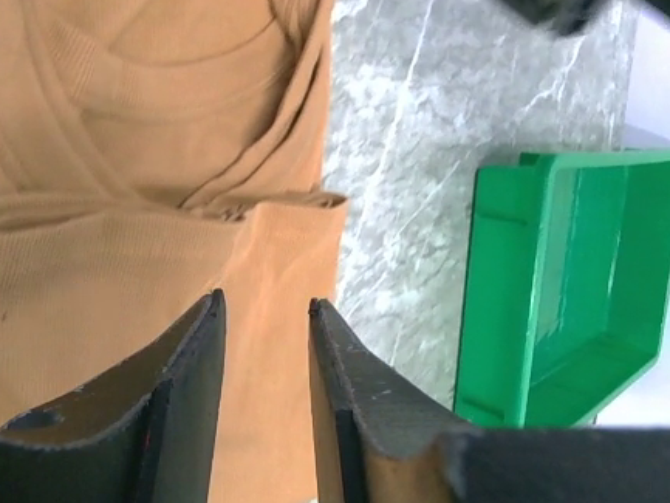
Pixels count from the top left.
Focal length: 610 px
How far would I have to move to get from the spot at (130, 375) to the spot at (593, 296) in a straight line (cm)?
69.2 centimetres
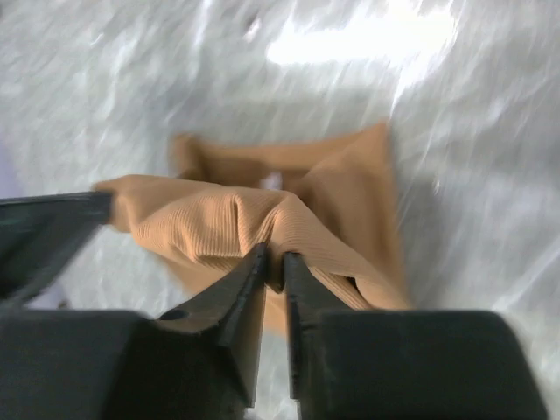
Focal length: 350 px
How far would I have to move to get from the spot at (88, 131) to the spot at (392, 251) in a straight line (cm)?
34.6 centimetres
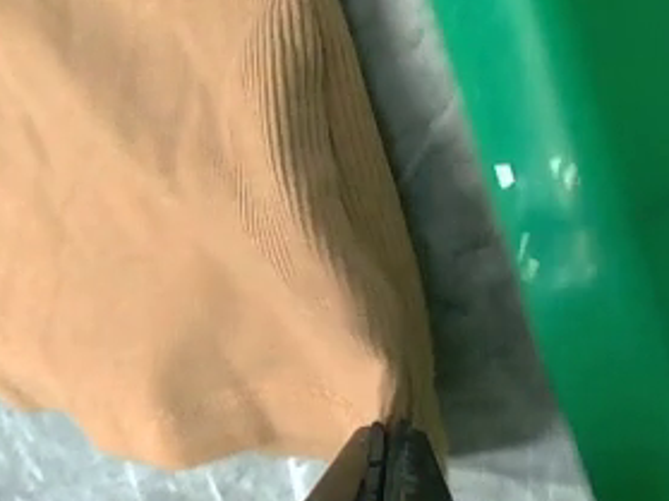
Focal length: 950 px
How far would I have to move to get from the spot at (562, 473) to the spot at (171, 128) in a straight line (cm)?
10.1 centimetres
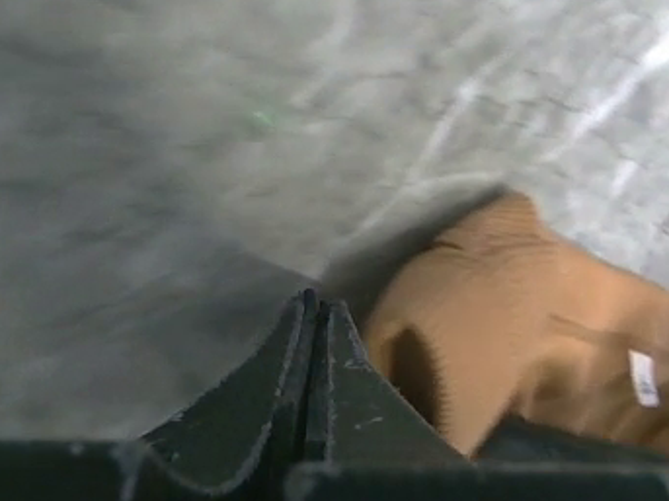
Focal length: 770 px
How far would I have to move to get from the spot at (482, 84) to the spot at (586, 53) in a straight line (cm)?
3.1 centimetres
